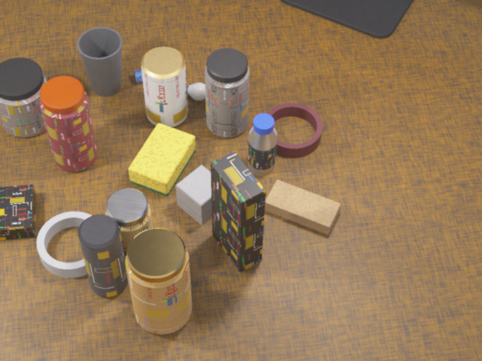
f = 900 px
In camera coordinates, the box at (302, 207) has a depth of 1.31 metres.
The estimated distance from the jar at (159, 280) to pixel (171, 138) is 0.33 metres.
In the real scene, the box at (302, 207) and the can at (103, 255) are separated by 0.31 metres, point to point.
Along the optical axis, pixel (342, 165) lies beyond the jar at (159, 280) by 0.29 metres.
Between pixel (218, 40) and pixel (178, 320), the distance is 0.55 metres.
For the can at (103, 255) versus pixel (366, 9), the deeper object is pixel (366, 9).
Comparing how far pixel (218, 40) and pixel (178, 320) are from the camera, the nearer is pixel (178, 320).
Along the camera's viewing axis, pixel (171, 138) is 1.36 metres out.
